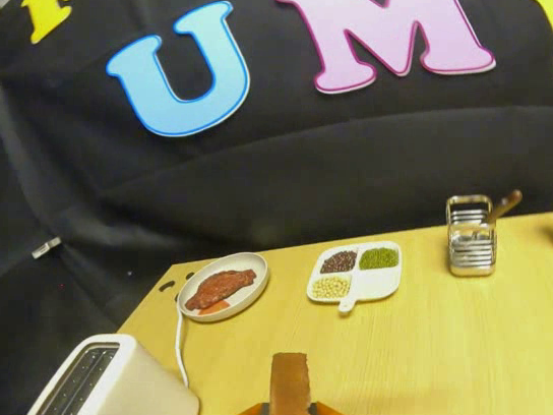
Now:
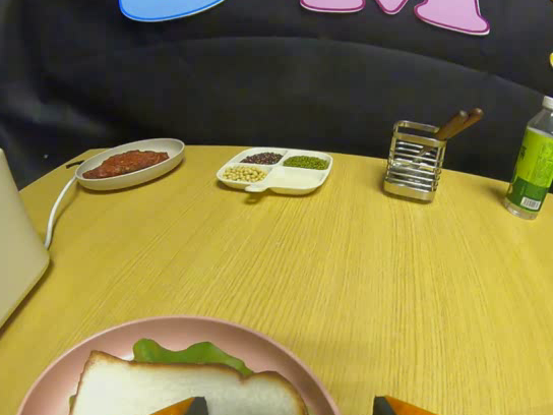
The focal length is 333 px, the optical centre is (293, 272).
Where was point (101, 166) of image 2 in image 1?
[197, 294]
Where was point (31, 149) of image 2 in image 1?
[112, 268]
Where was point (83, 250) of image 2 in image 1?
[221, 382]
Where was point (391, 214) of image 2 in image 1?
[462, 296]
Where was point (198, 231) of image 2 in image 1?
[312, 351]
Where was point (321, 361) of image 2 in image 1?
out of view
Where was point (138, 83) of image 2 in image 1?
[195, 198]
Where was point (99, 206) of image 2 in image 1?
[215, 338]
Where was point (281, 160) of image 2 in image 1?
[356, 261]
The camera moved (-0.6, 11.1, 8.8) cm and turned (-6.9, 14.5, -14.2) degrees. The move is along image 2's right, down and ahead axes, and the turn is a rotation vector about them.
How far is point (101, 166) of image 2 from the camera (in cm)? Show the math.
Same point in image 1: (197, 294)
Lens distortion: too large to triangulate
Depth ≈ 50.4 cm
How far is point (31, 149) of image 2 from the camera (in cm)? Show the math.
Same point in image 1: (112, 268)
Lens distortion: too large to triangulate
Depth ≈ 68.7 cm
